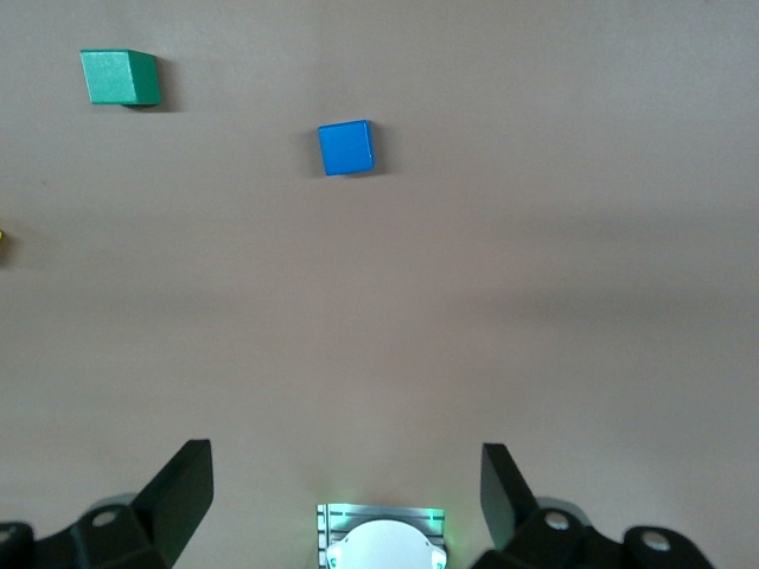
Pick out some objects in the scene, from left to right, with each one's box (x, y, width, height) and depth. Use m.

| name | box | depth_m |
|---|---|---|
| green cube | [81, 50, 80, 56] | 0.447 |
| blue cube | [318, 120, 57, 55] | 0.467 |

